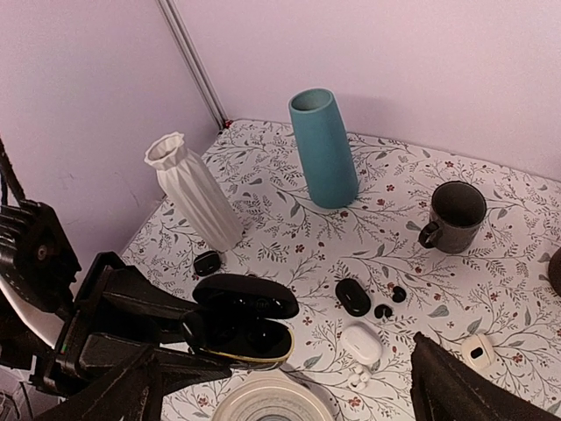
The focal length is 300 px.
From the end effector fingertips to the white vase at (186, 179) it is 37.8 cm.
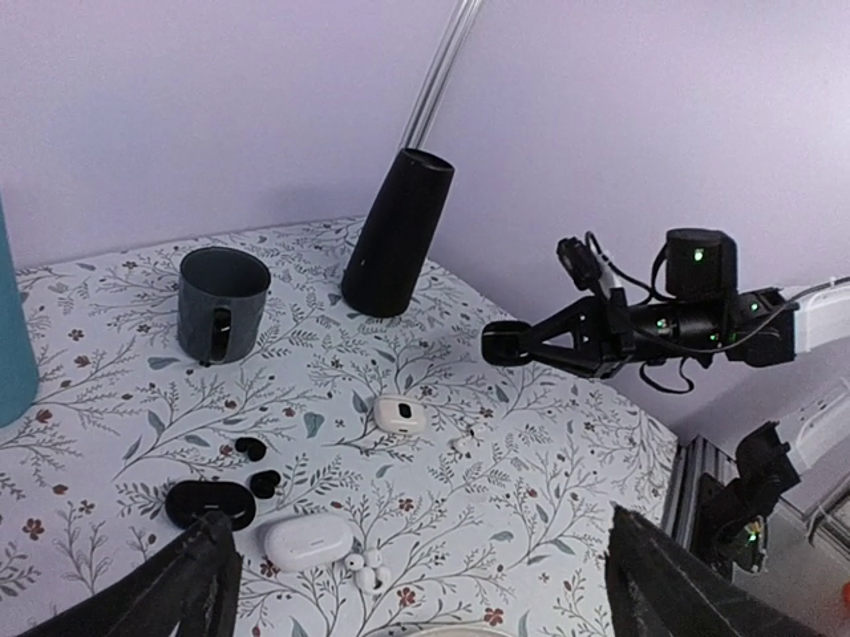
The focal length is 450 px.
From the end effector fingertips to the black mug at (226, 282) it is 41.0 cm.
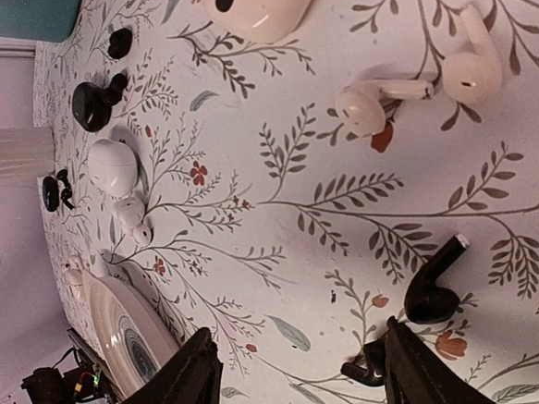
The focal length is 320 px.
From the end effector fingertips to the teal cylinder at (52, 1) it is 44.0 cm.
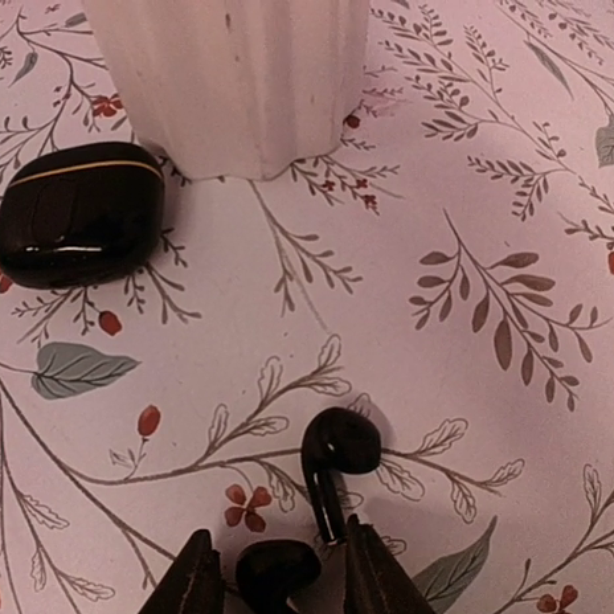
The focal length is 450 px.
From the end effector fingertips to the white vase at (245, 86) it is 10.9 cm.
